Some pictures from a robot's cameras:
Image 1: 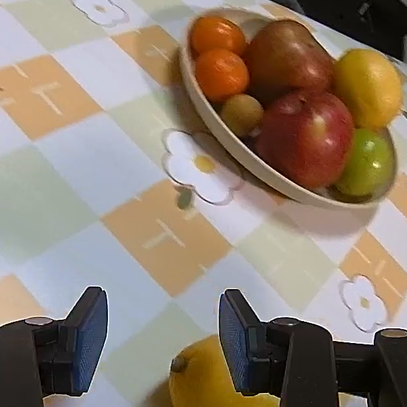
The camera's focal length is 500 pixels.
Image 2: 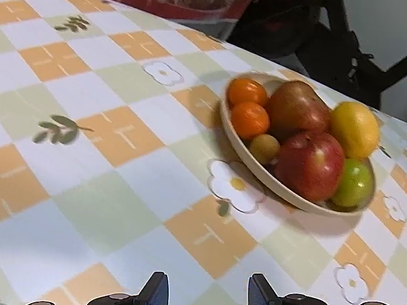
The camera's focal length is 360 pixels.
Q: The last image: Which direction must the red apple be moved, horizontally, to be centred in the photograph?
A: Left.
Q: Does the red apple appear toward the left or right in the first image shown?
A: Right.
